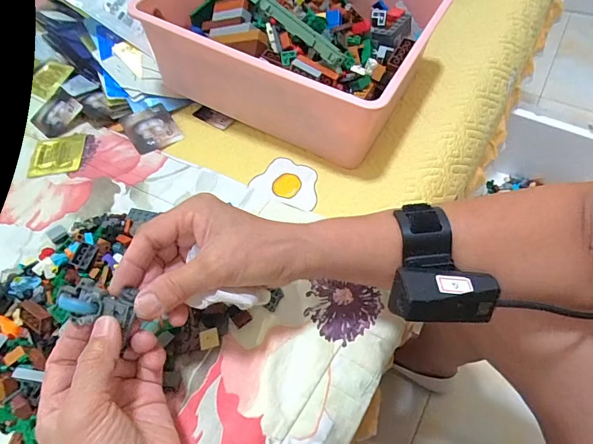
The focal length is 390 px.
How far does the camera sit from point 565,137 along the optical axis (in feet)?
2.857

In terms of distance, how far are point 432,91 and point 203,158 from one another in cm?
31.0

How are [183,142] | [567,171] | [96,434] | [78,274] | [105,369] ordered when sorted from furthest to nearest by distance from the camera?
[567,171]
[183,142]
[78,274]
[105,369]
[96,434]

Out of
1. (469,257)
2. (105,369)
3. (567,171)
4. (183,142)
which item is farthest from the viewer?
(567,171)

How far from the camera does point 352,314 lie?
1.158ft

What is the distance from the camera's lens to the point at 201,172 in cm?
45.6

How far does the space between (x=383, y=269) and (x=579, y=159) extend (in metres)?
0.877

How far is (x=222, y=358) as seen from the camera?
33.6 centimetres

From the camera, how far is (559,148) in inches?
35.32

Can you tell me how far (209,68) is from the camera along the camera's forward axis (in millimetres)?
443

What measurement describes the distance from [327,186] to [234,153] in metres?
0.121

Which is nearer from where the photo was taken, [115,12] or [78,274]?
[78,274]

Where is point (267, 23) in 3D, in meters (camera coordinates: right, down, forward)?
(-0.032, -0.218, 0.434)

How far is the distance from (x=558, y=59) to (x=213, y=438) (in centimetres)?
148.7

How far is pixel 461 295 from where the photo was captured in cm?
25.7

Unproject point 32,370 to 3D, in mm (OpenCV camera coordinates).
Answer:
(-216, 122, 323)

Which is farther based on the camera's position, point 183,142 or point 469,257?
point 183,142

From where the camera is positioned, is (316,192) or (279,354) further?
(316,192)

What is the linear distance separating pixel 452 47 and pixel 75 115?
0.525 m

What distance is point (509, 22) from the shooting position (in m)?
0.614

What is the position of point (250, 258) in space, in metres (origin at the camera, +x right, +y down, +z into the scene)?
(-0.030, 0.024, 0.261)

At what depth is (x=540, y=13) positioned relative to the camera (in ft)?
2.259

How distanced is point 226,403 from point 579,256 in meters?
0.286
